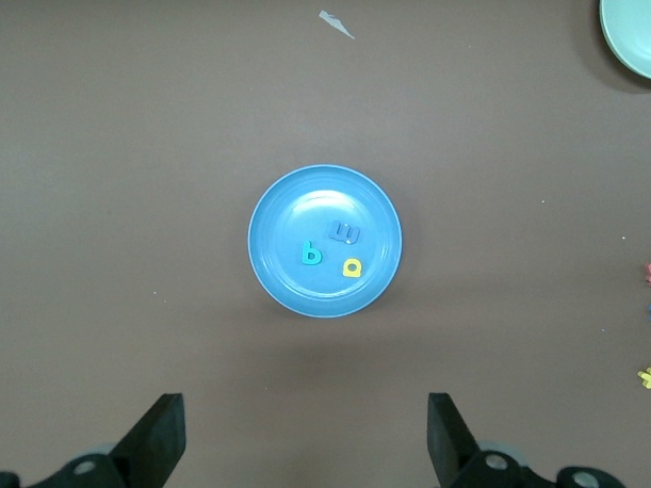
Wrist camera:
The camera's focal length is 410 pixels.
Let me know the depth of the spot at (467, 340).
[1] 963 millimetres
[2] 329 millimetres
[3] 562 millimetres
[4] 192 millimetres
[3] 562 millimetres
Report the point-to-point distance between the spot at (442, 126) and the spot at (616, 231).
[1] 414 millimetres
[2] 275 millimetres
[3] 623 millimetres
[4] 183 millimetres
[2] 275 millimetres
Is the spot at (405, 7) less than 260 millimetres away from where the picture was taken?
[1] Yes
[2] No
[2] No
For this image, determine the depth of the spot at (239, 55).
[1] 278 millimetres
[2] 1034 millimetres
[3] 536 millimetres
[3] 536 millimetres
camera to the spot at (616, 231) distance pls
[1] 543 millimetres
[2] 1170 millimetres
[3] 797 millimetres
[1] 543 millimetres
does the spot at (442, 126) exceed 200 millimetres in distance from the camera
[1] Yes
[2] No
[1] Yes
